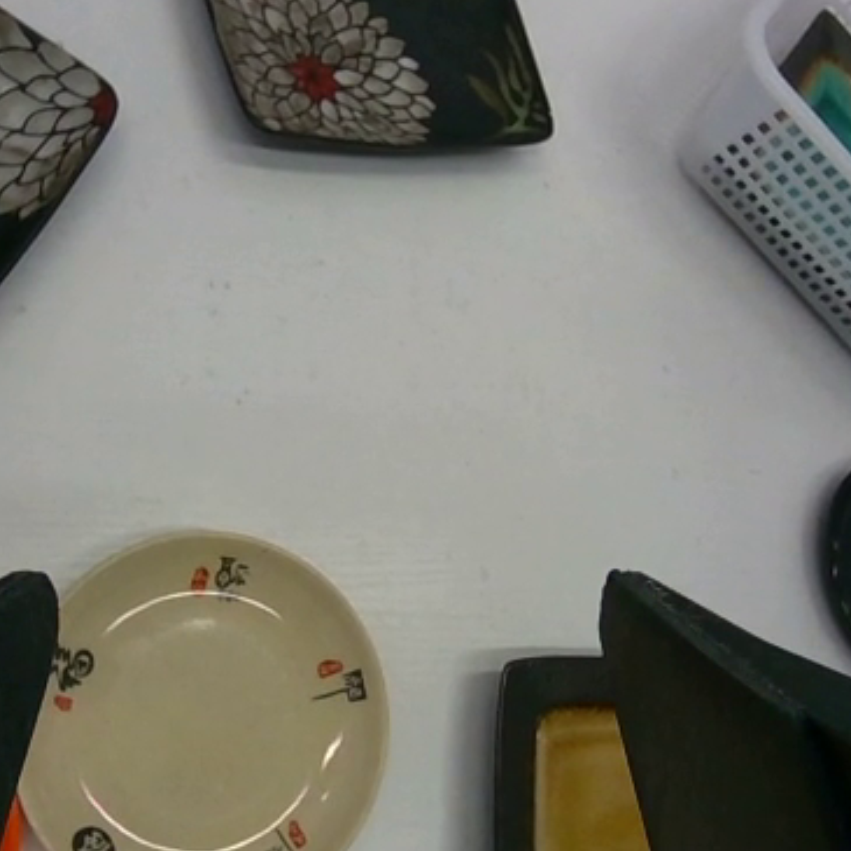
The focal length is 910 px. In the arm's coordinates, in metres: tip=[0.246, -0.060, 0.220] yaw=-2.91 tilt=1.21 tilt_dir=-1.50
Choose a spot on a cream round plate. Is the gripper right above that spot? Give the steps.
Cream round plate: at (211, 723)
Spot straight below the gripper: (106, 691)
Gap right in the picture ≈ 0.043 m
Gap up in the picture ≈ -0.011 m
Picture right, in the arm's axes = (cos(yaw), sin(yaw)) = (cos(-2.91), sin(-2.91)) = (-0.973, -0.230)
Picture up, in the arm's axes = (-sin(yaw), cos(yaw)) = (0.230, -0.973)
Move = gap right × picture right + gap up × picture up = 0.043 × (-0.973, -0.230) + (-0.011) × (0.230, -0.973) = (-0.044, 0.001) m
Goal = tip + move = (0.246, -0.060) + (-0.044, 0.001) = (0.202, -0.059) m
Length of the move = √((-0.044)² + 0.001²) = 0.044 m
Lined up (within 0.02 m)? 0.044 ≥ 0.02, so no
